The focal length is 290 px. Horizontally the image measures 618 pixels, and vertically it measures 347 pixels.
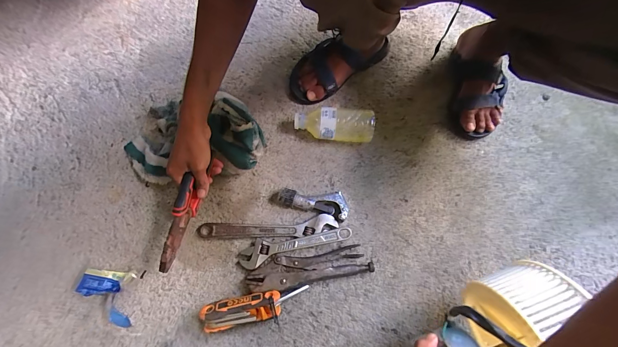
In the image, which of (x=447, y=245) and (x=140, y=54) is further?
(x=140, y=54)

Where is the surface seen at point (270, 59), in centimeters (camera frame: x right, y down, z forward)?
(-8.5, -25.3, 65.2)

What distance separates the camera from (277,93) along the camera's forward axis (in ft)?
2.06

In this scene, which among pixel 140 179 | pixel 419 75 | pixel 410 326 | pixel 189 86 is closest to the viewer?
pixel 189 86

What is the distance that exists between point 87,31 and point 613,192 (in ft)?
3.83

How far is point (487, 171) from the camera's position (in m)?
0.59

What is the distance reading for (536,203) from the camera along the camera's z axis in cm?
57.3

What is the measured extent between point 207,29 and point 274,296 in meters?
0.42

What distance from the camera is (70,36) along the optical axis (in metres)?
0.64

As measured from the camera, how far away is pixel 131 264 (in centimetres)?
51.6

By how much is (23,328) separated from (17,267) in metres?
0.10

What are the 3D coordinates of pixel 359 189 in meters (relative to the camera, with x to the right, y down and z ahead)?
(0.099, 0.032, 0.573)

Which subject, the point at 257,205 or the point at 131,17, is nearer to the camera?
the point at 257,205

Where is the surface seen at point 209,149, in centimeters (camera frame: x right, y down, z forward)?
(-15.8, -3.8, 46.4)

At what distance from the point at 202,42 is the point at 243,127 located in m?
0.15

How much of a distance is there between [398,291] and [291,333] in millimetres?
198

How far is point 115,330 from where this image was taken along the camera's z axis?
0.48 meters

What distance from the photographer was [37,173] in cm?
56.0

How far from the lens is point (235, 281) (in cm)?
51.5

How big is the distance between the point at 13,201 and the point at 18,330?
0.23m

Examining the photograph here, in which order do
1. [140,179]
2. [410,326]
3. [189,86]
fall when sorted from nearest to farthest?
[189,86] < [410,326] < [140,179]

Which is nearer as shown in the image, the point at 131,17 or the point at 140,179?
the point at 140,179

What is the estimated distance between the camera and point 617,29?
1.132ft
